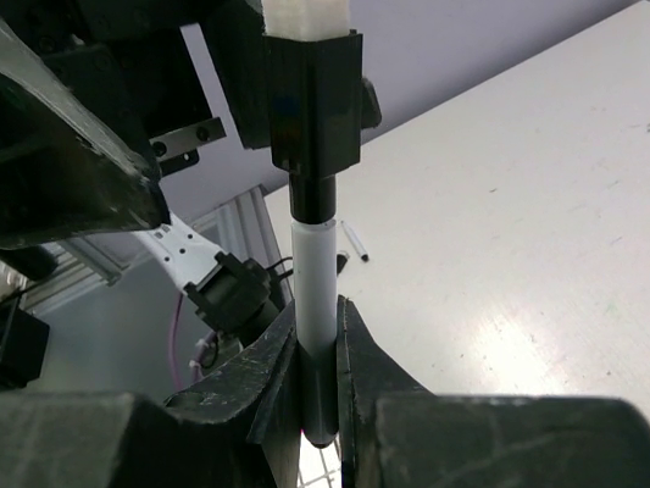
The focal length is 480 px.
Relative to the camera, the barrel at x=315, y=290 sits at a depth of 97 mm.
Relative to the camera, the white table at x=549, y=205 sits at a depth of 594 mm.
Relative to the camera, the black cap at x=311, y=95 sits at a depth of 75 mm.
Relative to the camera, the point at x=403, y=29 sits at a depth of 716 mm.
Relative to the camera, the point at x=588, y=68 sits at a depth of 708 mm.
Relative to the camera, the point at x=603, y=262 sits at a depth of 522 mm.
